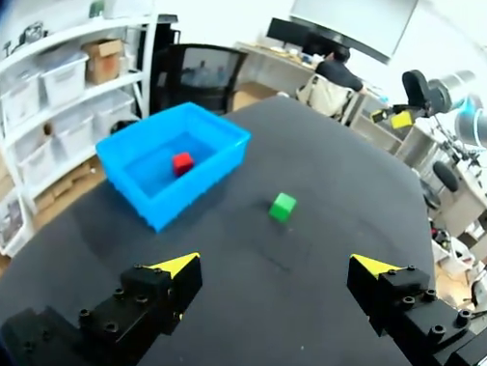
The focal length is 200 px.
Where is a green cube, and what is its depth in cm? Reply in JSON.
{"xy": [284, 204], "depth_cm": 32.5}
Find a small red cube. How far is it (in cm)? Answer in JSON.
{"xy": [183, 163], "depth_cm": 31.1}
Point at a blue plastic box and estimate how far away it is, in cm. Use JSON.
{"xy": [136, 155], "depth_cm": 31.3}
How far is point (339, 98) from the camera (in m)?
1.856
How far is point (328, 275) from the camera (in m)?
0.283
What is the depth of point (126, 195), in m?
0.248
